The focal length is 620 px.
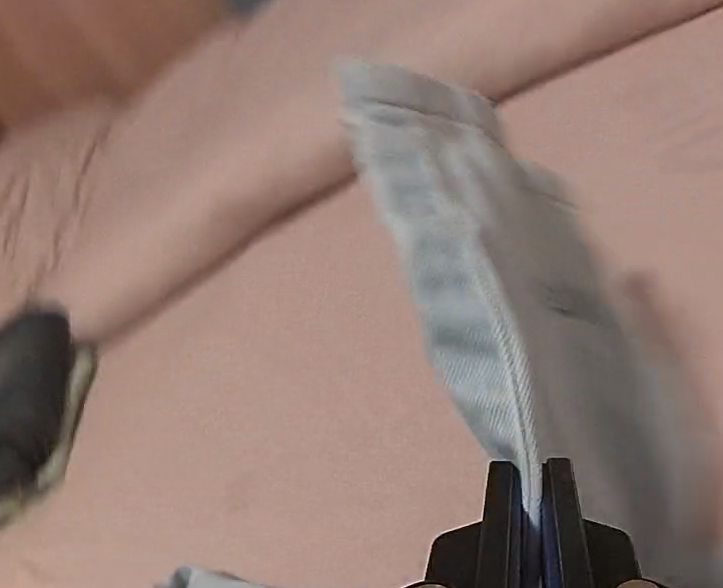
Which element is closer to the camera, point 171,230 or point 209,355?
point 209,355

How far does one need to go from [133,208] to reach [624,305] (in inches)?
25.50

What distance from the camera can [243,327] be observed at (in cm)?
50.8

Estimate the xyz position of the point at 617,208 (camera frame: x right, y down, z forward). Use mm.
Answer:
(137, -47, 310)

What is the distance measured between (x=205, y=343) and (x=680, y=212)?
407mm

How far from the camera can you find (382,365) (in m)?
0.35

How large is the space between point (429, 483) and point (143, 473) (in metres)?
0.29

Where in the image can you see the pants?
(468, 269)

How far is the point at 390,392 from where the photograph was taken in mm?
333

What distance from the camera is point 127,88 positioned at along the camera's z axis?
142.6 centimetres

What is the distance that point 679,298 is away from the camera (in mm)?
246

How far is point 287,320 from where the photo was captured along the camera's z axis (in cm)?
46.3

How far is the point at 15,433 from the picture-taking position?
605mm

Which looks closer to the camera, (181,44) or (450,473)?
(450,473)

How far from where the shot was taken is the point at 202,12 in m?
1.29

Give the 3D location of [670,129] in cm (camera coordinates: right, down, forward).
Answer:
(18.0, -10.1, 32.4)

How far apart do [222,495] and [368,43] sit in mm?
419

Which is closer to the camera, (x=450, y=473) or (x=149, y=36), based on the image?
(x=450, y=473)
